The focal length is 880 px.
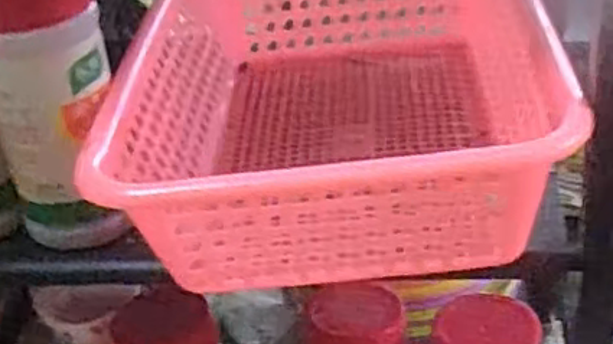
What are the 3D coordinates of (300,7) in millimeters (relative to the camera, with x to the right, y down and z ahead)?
(-4, -120, 647)

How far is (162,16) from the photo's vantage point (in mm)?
557

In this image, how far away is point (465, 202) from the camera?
0.398 metres

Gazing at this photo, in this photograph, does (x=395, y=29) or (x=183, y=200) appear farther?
(x=395, y=29)

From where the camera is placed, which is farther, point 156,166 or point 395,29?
point 395,29

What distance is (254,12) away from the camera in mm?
645

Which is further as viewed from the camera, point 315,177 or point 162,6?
point 162,6

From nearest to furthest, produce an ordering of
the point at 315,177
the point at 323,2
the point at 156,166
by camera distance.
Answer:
1. the point at 315,177
2. the point at 156,166
3. the point at 323,2

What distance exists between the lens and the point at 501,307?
0.510 metres

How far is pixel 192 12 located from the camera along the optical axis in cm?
60.8

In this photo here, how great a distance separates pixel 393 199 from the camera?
394 mm

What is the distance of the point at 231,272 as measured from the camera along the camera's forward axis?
1.414 ft

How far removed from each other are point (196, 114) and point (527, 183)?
0.799ft

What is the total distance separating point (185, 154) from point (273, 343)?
273 mm

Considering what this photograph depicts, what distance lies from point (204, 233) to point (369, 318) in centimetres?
15.9

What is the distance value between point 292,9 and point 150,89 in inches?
7.01

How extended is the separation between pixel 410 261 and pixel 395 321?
115 mm

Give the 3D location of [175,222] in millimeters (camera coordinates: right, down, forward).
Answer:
(-60, 23, 402)

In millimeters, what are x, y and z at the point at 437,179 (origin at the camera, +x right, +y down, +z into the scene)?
(59, 3, 389)

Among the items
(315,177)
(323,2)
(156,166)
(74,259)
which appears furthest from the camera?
(323,2)

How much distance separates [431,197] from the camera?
39.5 centimetres

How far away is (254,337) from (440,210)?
0.381m

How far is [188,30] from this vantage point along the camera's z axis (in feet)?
1.932
